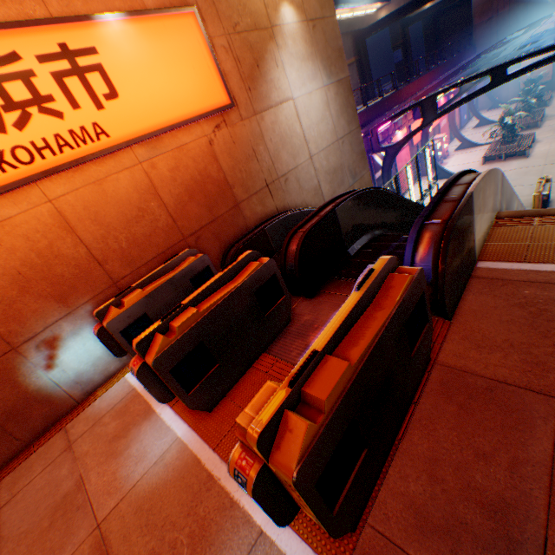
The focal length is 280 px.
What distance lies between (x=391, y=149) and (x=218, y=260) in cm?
1487

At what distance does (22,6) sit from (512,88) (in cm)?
4633

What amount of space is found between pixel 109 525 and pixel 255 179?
6197mm

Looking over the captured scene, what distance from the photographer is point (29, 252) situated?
3.90m

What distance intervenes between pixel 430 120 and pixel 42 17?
52.4 ft

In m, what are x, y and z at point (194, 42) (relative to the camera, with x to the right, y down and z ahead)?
(-1.51, -4.28, 5.06)

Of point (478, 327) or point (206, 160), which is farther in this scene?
point (206, 160)

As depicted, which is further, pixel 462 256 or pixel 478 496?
pixel 462 256

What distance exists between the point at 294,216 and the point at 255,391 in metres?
4.61

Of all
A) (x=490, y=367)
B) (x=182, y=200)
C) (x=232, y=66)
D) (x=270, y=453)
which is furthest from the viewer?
(x=232, y=66)

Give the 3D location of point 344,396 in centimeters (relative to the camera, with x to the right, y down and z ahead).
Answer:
(41, 73, 170)

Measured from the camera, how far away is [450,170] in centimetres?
2303

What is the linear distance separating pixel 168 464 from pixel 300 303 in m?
2.66

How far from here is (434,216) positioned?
10.6ft

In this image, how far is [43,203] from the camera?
3.96 metres

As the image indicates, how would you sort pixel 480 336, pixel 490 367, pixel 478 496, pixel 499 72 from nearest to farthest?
pixel 478 496 < pixel 490 367 < pixel 480 336 < pixel 499 72

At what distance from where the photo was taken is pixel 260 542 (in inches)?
83.6

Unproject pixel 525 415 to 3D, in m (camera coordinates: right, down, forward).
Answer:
(1.93, 1.07, 2.15)

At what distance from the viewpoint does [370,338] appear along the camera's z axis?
1.92m

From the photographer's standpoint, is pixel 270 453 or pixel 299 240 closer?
pixel 270 453

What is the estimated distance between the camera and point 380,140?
18.2 meters

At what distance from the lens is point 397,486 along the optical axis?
209 cm

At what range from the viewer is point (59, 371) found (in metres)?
4.26
